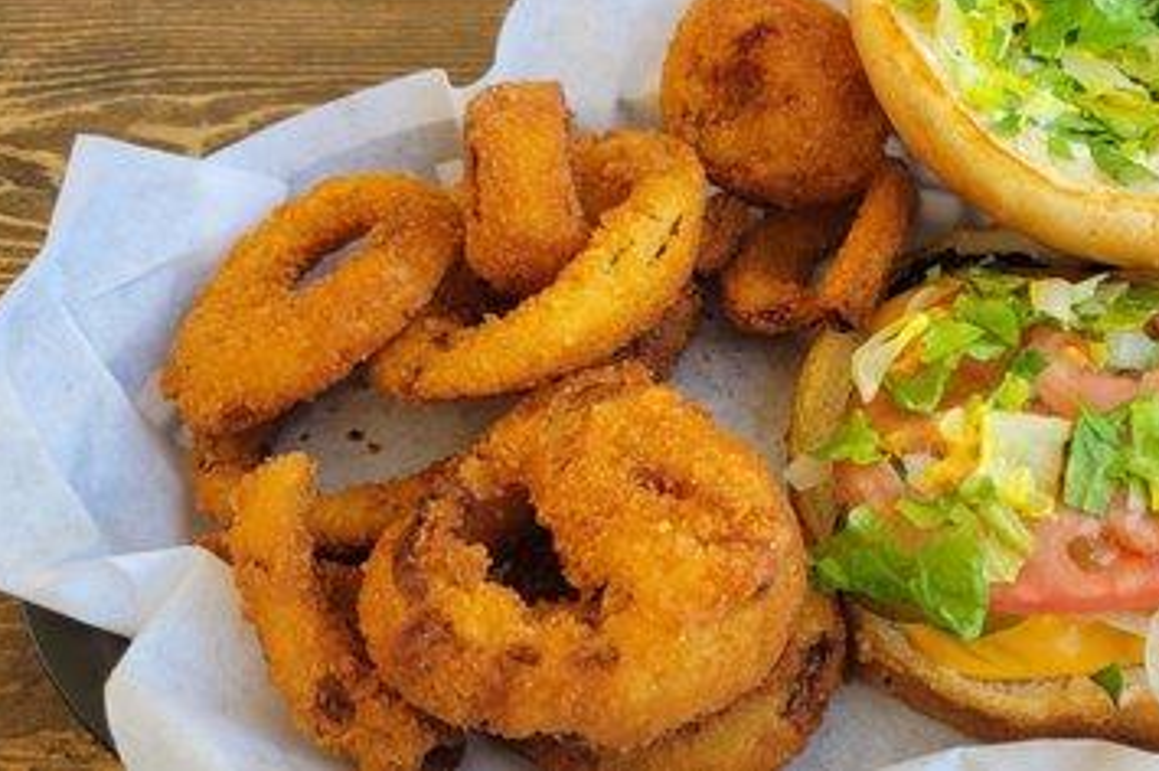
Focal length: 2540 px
Query: How far is it from the open-faced burger half near (1092, 494) over to the fried onion ring near (625, 566)? Tell me briefly.
Result: The distance is about 3.5 inches.
Query: Tell me the distance from the camera to the fried onion ring near (625, 566). Tell me briefly.
Result: 17.8 inches from the camera.
Query: What's the depth of the open-faced burger half near (1092, 494) in this frame? Answer in a sentence.
Result: The camera is 18.8 inches from the open-faced burger half near (1092, 494).
Query: I'd like the distance from the camera to the spot at (115, 370). Tell me briefly.
Result: Roughly 20.0 inches from the viewpoint.
